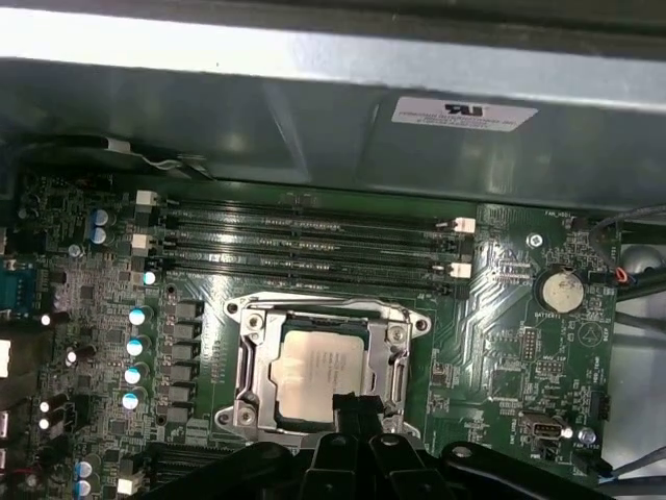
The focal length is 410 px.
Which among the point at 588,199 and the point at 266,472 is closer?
the point at 266,472

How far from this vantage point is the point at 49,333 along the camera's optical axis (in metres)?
0.21

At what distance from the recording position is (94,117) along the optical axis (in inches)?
5.15

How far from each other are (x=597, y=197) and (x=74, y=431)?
0.27 meters

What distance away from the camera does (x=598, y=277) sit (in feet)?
0.67

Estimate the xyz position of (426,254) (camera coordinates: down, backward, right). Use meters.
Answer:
(0.000, -0.205, 0.046)

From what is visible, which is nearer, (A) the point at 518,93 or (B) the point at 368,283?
(A) the point at 518,93

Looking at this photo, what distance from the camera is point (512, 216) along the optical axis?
207 mm

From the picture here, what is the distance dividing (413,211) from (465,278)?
0.136 feet

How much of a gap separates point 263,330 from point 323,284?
0.123ft

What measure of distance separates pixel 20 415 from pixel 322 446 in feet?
0.60

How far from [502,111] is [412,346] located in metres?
0.14

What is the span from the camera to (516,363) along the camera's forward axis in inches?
8.17

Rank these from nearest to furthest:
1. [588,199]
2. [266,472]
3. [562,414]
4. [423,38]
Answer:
[423,38] < [266,472] < [588,199] < [562,414]

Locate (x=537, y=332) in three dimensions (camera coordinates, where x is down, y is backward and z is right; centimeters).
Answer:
(3.9, -20.7, 10.4)

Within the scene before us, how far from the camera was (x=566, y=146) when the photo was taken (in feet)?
0.37

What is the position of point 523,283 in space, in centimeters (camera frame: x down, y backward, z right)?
(1.4, -20.7, 9.7)

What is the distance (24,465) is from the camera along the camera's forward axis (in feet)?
0.67

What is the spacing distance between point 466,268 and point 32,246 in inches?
8.36

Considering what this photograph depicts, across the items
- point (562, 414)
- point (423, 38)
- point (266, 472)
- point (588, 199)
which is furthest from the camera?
point (562, 414)

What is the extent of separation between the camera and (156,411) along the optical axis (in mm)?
210

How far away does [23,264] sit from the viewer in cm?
20.8

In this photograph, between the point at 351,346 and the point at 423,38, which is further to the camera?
the point at 351,346
